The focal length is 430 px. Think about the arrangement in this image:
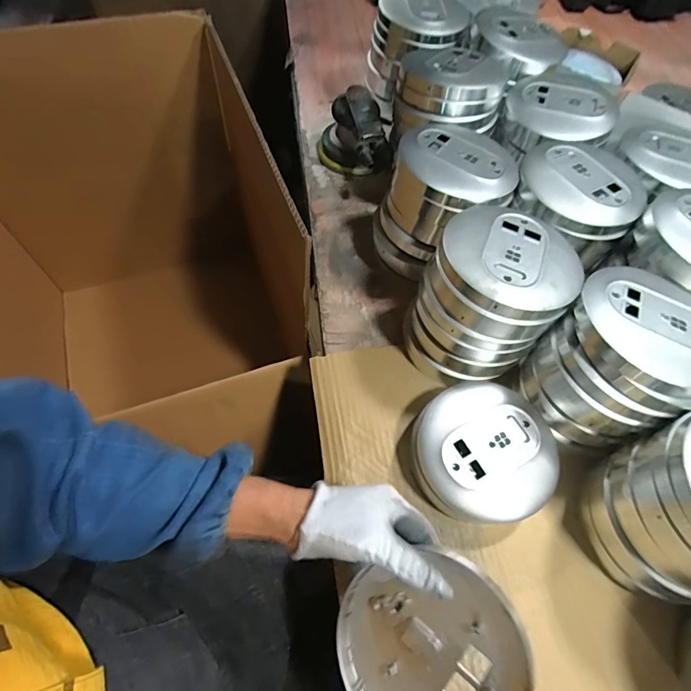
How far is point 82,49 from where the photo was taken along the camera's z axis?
0.562m

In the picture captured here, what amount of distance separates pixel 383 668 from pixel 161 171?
880 mm

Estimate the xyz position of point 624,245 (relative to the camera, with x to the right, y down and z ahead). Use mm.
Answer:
(310, -111, 474)

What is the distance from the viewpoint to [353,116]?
1.971ft

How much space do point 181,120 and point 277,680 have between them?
82.9 centimetres

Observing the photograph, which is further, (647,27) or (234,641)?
(647,27)

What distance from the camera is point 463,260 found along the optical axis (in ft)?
1.299

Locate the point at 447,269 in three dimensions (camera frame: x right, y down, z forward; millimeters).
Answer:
(101, -75, 422)

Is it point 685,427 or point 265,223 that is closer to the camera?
point 685,427

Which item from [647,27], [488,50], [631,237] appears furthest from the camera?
[647,27]

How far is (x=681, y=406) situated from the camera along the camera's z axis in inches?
13.99

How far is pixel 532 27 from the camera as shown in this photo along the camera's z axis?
0.582 metres

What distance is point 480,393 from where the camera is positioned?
0.436 metres

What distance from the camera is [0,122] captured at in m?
0.628

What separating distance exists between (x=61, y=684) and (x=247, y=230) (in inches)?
37.82

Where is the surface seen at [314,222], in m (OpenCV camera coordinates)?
(-0.044, -0.175, 0.611)

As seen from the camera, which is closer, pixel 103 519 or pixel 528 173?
pixel 103 519

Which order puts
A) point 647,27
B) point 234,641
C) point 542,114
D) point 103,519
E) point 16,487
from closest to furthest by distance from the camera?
point 16,487 < point 103,519 < point 234,641 < point 542,114 < point 647,27

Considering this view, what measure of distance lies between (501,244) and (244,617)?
42.2 cm

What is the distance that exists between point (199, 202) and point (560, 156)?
2.444 ft

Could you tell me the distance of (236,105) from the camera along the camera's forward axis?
73.3 cm

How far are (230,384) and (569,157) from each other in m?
0.487

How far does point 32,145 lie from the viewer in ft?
2.249
